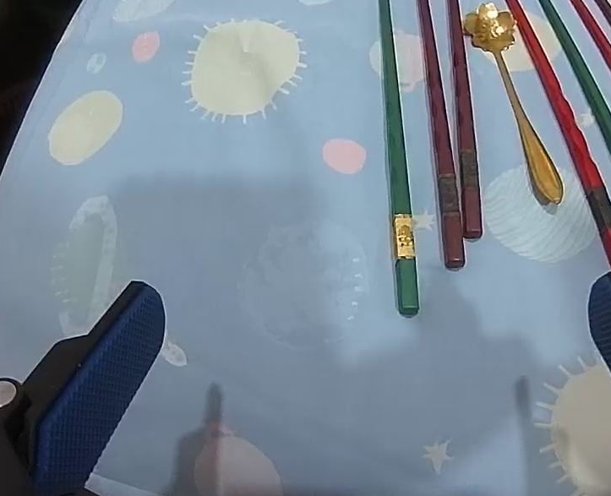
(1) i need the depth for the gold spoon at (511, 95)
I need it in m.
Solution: 0.224 meters
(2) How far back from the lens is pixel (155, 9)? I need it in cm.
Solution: 29.1 centimeters
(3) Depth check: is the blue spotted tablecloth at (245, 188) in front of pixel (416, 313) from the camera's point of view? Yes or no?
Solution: No
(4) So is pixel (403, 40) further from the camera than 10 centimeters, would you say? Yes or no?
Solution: Yes
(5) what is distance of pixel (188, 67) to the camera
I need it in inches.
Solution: 10.3 inches
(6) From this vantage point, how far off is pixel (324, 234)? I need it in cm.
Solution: 21.0 centimeters
